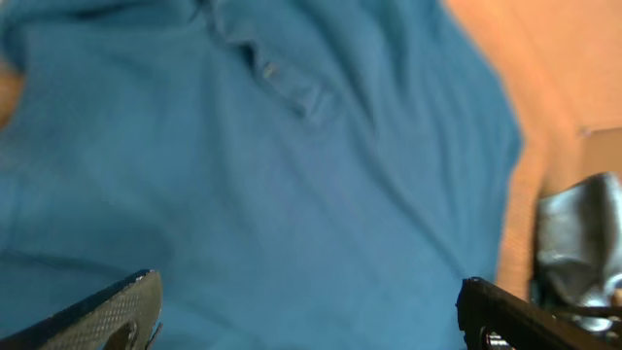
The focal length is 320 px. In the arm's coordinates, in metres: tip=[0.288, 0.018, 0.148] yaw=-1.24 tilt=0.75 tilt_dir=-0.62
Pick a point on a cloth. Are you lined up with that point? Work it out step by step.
Cloth: pixel (259, 147)
Going straight down, the gripper lands at: (175, 214)
Error right in the picture ≈ 0.060 m
Error up in the picture ≈ 0.049 m
Picture right, in the arm's axes = (cos(yaw), sin(yaw)) = (cos(-1.24), sin(-1.24)) = (0.325, -0.946)
Picture up, in the arm's axes = (-sin(yaw), cos(yaw)) = (0.946, 0.325)
Move = error right × picture right + error up × picture up = 0.060 × (0.325, -0.946) + 0.049 × (0.946, 0.325) = (0.066, -0.041) m
New position = tip + move = (0.288, 0.018) + (0.066, -0.041) = (0.354, -0.023) m
Length of the move = √(0.066² + (-0.041)²) = 0.078 m
Lined up (within 0.02 m)? 0.078 ≥ 0.02, so no
